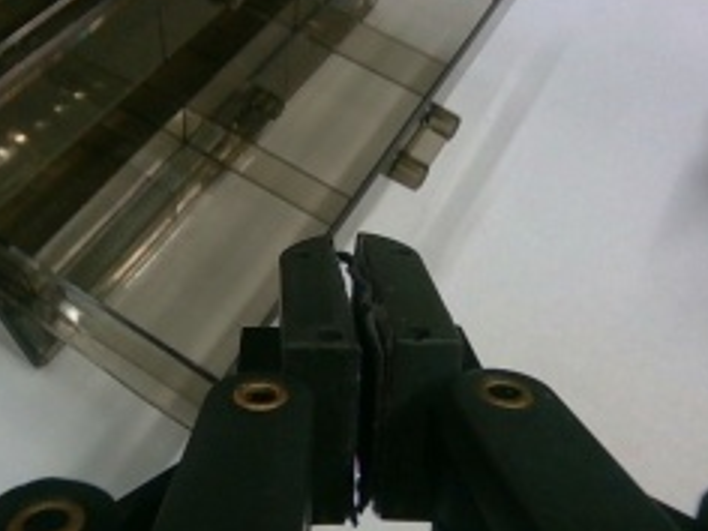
- Estimate the real-world distance between the point at 637,118 and the point at 346,49.
1) 13 centimetres
2) 9 centimetres
- 1
- Estimate the real-world distance between the point at 574,301 and the point at 661,160.
1) 5 centimetres
2) 6 centimetres
3) 9 centimetres
4) 3 centimetres
- 3
- Estimate the real-world distance between the point at 13,100 and the point at 259,379.
1) 24 centimetres
2) 11 centimetres
3) 16 centimetres
4) 7 centimetres
- 2
- Compare the depth of the point at 637,118 and the point at 574,301; which is closer to the camera?
1) the point at 574,301
2) the point at 637,118
- 1
- I need the depth offset of the point at 661,160 relative to the point at 13,100, please.
1) 27 centimetres
2) 15 centimetres
- 2
- Tell me how far into the scene the point at 259,379 sits, measured from the camera.
1) 32 centimetres
2) 19 centimetres
3) 7 centimetres
4) 12 centimetres
- 3
- Work out how far the point at 346,49 is from the camera's viewpoint.
1) 31 centimetres
2) 47 centimetres
3) 71 centimetres
- 1
